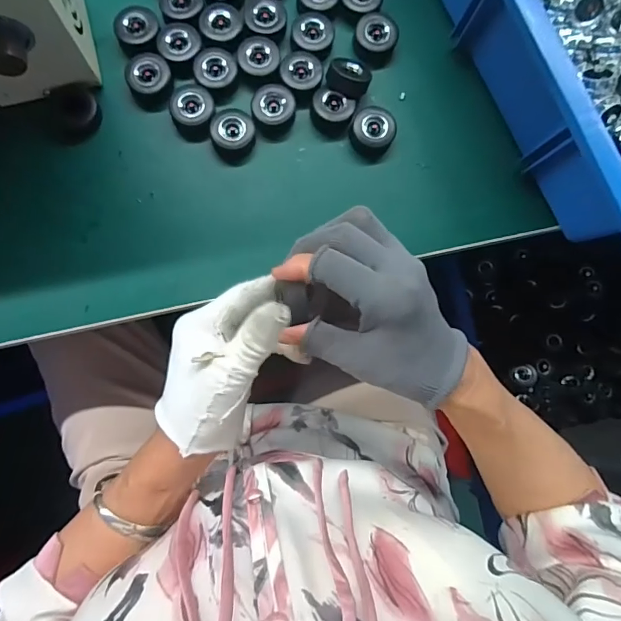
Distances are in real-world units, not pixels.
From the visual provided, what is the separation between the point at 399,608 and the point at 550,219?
317mm

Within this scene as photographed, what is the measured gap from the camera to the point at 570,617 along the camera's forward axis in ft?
0.783

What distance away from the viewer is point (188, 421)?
11.15 inches

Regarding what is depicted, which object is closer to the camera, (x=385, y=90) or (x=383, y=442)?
(x=385, y=90)

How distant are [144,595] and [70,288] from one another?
225 mm

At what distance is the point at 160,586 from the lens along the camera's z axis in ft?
0.870

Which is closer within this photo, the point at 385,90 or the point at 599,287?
the point at 385,90

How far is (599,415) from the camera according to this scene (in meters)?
0.651

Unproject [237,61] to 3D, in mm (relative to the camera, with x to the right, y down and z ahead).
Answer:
(-63, -214, 358)

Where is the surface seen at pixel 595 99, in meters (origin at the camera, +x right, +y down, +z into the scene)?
(0.195, -0.146, 0.305)

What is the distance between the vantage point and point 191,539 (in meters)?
0.297

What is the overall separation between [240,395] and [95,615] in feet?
0.503

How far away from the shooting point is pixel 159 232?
359 mm

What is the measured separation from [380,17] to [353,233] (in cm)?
21.5

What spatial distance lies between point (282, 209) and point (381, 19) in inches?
7.28

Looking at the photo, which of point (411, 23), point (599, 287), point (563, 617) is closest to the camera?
point (563, 617)

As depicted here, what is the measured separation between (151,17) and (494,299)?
54.1cm

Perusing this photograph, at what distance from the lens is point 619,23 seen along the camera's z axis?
34.2cm

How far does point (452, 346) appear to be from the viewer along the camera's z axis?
0.298 metres

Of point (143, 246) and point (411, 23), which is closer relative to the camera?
point (143, 246)

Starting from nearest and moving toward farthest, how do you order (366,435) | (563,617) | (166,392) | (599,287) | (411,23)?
(563,617) < (166,392) < (411,23) < (366,435) < (599,287)

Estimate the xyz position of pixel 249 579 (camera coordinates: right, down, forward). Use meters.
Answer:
(-0.036, 0.155, 0.259)

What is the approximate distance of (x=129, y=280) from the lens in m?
0.352
